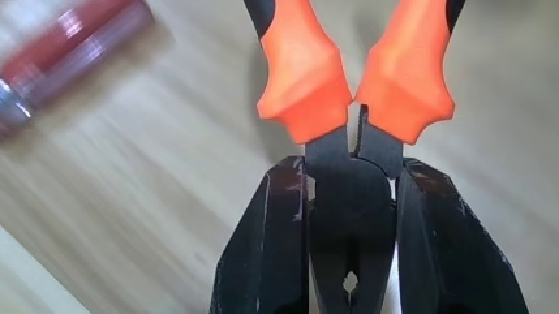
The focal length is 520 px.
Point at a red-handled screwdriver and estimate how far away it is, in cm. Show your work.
Location: (106, 20)
Endpoints: (0, 68), (35, 113)
Size in the image = √((35 - 0)² + (113 - 68)²) = 57 px
Physical size ≈ 2.2 cm
Distance = focal length · physical size / size in the image = 520 · 2.2 / 57 = 20.1 cm
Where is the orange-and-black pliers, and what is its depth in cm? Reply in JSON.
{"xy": [401, 94], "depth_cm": 10.3}
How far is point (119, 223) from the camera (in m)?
0.198
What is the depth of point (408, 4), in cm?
10.5
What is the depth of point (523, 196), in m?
0.196
